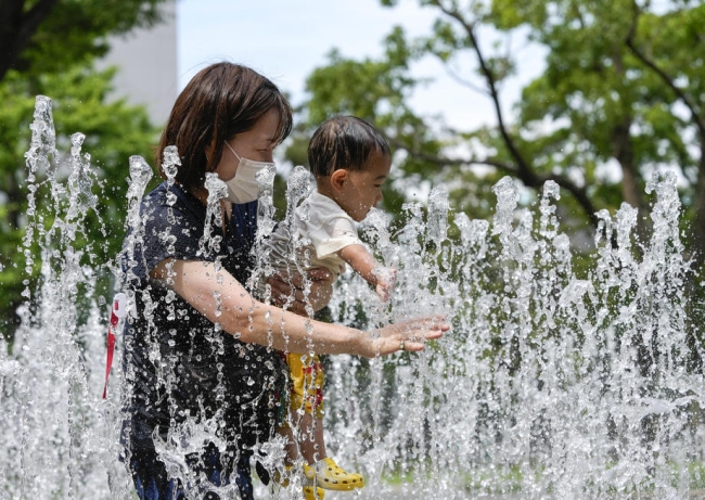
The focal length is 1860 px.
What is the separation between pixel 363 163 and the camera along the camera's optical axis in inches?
217

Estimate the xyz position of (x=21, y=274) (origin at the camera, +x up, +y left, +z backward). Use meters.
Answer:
(-0.32, 4.26, -23.86)

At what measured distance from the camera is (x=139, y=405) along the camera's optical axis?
14.6 feet

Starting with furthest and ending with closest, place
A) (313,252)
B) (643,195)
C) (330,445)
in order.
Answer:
(643,195), (330,445), (313,252)

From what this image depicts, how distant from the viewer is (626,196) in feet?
86.1

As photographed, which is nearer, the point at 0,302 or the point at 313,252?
the point at 313,252

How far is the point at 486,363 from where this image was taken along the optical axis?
974 cm

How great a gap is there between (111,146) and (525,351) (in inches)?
1046

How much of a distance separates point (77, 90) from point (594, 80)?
1536cm

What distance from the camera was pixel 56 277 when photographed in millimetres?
10992

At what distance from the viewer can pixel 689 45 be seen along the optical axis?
25375mm

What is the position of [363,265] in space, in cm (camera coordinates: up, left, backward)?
(-4, -3, -487)

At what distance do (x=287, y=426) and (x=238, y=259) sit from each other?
0.82 metres

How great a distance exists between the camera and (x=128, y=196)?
5.44 m

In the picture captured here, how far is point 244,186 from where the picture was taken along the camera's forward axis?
15.2 feet

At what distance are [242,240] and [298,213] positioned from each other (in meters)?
0.55

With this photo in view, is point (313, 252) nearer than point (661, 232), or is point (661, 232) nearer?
point (313, 252)

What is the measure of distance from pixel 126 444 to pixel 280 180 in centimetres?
3453

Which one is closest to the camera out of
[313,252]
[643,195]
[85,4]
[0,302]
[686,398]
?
[313,252]

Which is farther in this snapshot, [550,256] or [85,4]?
[85,4]

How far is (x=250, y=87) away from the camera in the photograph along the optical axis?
442 cm

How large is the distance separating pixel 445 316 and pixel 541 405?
5.46 meters

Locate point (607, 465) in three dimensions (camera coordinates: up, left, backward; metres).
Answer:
(-1.02, -1.20, -8.73)
